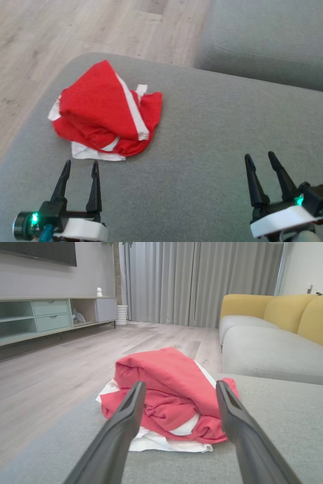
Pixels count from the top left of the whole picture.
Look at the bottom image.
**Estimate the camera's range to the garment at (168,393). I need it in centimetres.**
25.2

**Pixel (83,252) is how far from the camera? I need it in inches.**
104.5

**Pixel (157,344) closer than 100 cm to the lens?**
No

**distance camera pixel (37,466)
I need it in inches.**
8.9

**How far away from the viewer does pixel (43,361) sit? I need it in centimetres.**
160.6

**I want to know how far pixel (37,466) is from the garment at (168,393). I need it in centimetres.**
19.1

